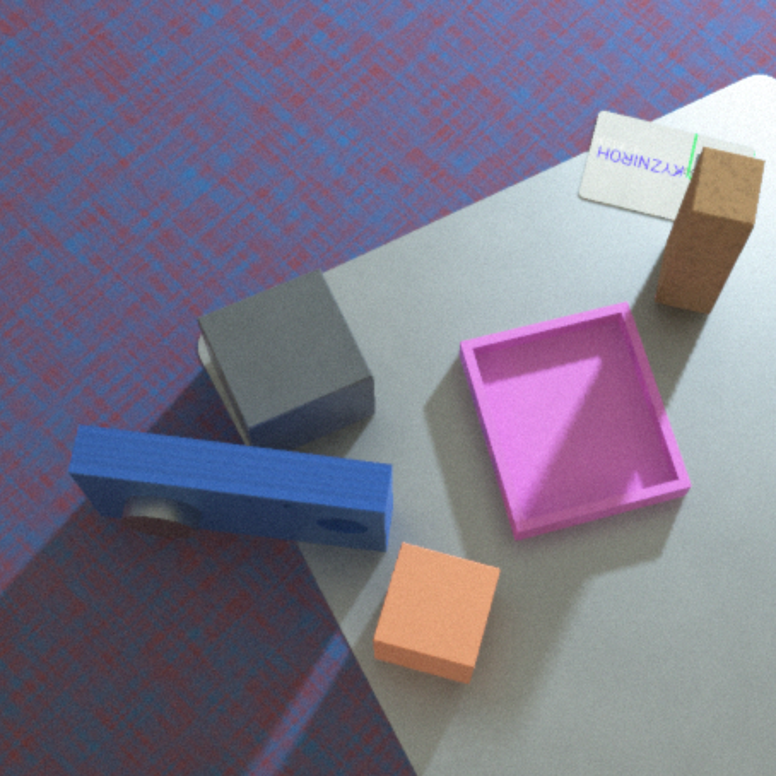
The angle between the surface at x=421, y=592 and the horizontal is 0 degrees.
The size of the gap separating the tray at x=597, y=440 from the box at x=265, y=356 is 4.8 cm.
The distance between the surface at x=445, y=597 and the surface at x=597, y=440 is 12.1 cm.
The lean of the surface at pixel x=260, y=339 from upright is 90 degrees.
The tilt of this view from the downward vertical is 21 degrees.
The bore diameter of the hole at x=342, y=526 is 2.3 cm.
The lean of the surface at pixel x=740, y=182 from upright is 90 degrees.
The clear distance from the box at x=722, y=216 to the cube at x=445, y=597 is 17.1 cm.
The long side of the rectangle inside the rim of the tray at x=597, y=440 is 8.9 cm.
